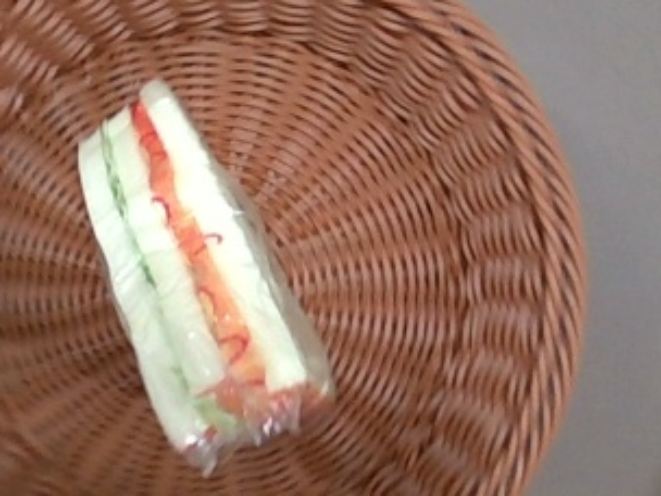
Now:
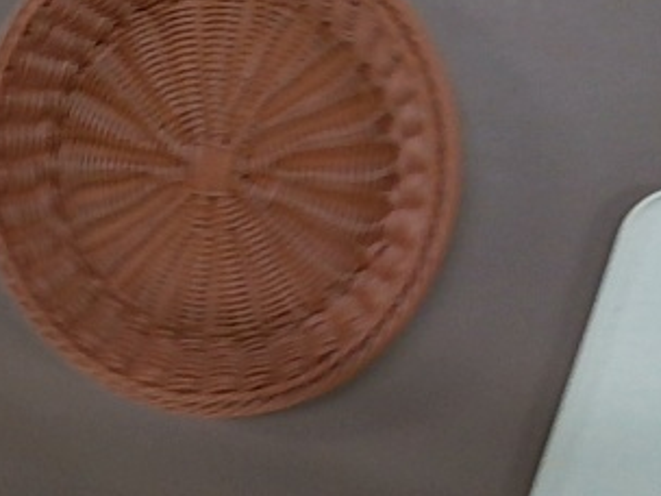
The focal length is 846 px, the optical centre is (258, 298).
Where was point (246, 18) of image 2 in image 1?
[293, 88]
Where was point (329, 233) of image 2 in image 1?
[356, 404]
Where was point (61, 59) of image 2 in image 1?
[7, 90]
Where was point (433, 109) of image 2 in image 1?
[562, 281]
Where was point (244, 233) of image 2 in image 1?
hidden
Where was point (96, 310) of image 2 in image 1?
out of view
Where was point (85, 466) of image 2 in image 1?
out of view
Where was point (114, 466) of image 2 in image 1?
out of view
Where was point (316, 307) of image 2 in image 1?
out of view
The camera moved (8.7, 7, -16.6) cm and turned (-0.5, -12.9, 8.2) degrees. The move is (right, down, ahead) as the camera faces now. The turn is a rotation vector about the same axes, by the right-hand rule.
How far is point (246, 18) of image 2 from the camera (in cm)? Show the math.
In image 1: (293, 88)
Lens distortion: small
Without the rotation = (293, 88) rotated by (0.5, 12.9, -8.2) degrees = (456, 57)
Disparity in x = 456 − 246 = 210 px
Pixels from centre = 456 − 258 = 198 px
Depth = (focal length × move right − pixels from centre × move ahead) ÷ disparity = (846 × 8.7 − 198 × (-16.6)) ÷ 210 = (7360.2 − (-3286.8)) ÷ 210 = 10647 ÷ 210 = 50.7 cm
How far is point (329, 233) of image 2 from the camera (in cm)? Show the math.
In image 1: (356, 404)
Lens distortion: small
Without the rotation = (356, 404) rotated by (0.5, 12.9, -8.2) degrees = (572, 372)
Disparity in x = 572 − 329 = 243 px
Pixels from centre = 572 − 258 = 314 px
Depth = (focal length × move right − pixels from centre × move ahead) ÷ disparity = (846 × 8.7 − 314 × (-16.6)) ÷ 243 = (7360.2 − (-5212.4)) ÷ 243 = 12572.6 ÷ 243 = 51.7 cm
